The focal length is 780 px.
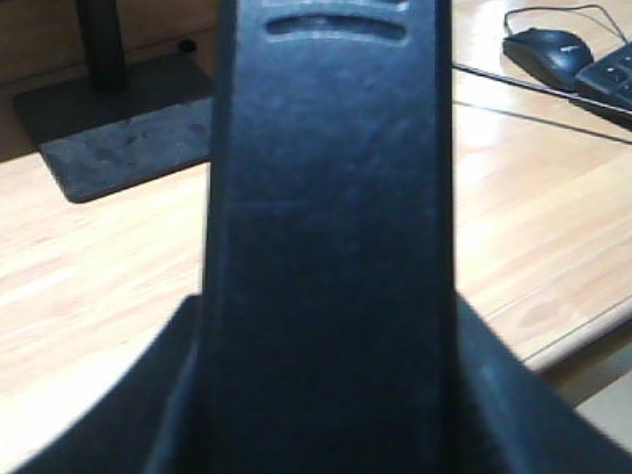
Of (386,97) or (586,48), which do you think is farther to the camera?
(586,48)

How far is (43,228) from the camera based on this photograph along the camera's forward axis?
583 mm

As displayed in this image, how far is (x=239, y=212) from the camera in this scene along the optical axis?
0.307 ft

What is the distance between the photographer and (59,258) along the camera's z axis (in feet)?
1.827

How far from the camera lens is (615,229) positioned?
585 mm

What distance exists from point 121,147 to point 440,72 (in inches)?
22.93

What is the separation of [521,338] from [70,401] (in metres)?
0.275

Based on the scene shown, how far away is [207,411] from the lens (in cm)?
8.5

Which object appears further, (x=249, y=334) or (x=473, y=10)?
(x=473, y=10)

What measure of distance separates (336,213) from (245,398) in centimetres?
2.4

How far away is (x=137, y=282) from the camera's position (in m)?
0.539

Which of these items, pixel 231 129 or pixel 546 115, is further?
pixel 546 115

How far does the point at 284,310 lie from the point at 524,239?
511mm

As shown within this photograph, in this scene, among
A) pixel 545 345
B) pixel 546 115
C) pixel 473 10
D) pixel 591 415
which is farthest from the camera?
pixel 473 10

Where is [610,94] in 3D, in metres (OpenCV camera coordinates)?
(0.259, -0.125, 0.679)

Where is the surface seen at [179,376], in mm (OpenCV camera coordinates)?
(-15, 15, 89)

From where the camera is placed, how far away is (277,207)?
0.308 ft

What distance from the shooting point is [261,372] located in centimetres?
9.1

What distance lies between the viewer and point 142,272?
54.7 cm

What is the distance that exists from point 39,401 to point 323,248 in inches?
16.36

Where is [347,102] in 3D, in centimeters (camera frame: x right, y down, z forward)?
(0.4, -1.7, 9.6)

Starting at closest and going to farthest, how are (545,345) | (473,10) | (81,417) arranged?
(81,417) < (545,345) < (473,10)

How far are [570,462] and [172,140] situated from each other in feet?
2.000
